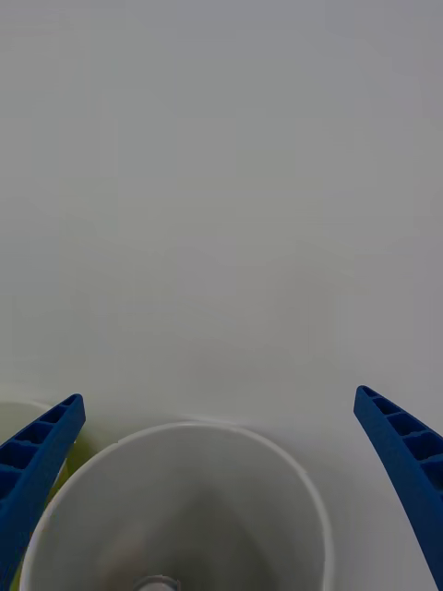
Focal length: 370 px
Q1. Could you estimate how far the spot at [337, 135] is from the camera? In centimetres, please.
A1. 23.5 cm

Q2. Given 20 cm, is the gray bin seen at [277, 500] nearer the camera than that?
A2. no

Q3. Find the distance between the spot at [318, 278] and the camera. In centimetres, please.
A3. 27.3 cm

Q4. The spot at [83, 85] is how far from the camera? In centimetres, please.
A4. 26.5 cm

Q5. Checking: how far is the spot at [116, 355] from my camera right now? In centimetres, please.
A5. 34.6 cm

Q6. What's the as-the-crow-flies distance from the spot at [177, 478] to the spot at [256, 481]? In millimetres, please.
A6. 81 mm

